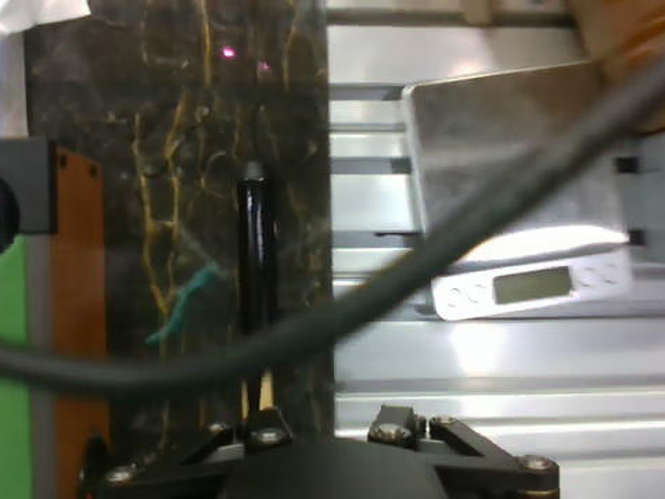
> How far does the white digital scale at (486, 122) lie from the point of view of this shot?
12.8 inches
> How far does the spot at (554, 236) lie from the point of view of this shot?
12.9 inches
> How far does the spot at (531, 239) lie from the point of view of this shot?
12.9 inches
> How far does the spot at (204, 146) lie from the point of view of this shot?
12.9 inches
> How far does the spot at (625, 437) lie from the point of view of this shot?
13.4 inches
